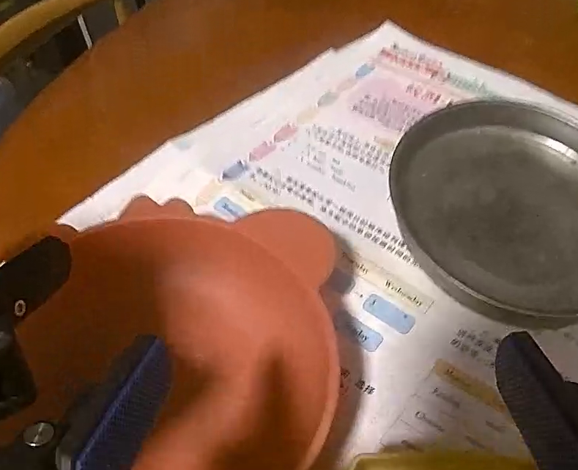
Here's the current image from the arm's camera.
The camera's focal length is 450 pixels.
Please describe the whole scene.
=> A reddish-orange bowl and a round grey metal plate sit on printed papers spread over a brown wooden table. Dark gripper parts show at the left and right edges, and part of something yellow is visible at the bottom.
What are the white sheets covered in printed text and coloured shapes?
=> Printed paper sheets
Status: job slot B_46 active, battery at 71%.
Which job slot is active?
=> The active job slot is B_46.
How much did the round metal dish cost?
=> The photo can't show what it cost, so I can't tell.
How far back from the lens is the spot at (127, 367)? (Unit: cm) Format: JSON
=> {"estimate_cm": 9.6}
